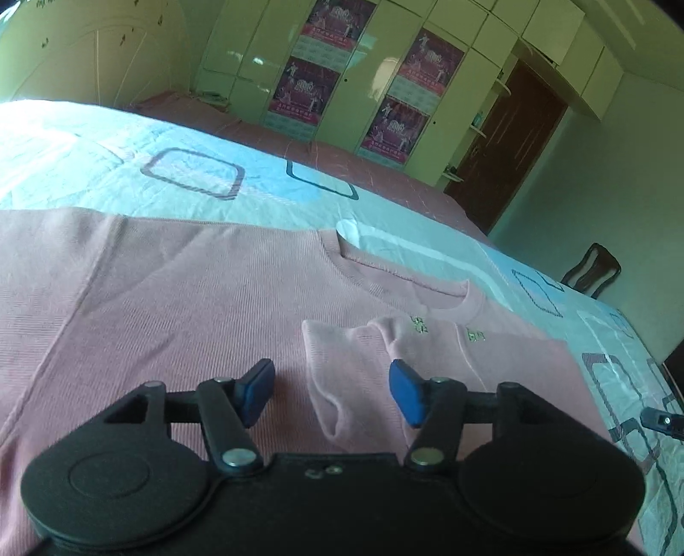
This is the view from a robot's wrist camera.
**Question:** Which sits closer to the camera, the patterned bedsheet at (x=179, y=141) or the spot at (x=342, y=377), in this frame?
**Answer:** spot at (x=342, y=377)

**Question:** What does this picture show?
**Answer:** It shows a pink top being laid out or folded on a bed with a patterned light blue sheet, seen from just behind your black gripper in a room with pale cupboards.

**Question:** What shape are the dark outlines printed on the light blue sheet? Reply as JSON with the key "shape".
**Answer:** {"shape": "rounded rectangle"}

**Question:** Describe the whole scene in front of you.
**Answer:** A pink ribbed long-sleeved top lies partly folded on a light blue patterned sheet, with your black gripper and its blue-tipped fingers in the foreground. Behind it are pale cupboards with reddish posters on them, a dark brown door and the back of a dark chair against a light green wall.

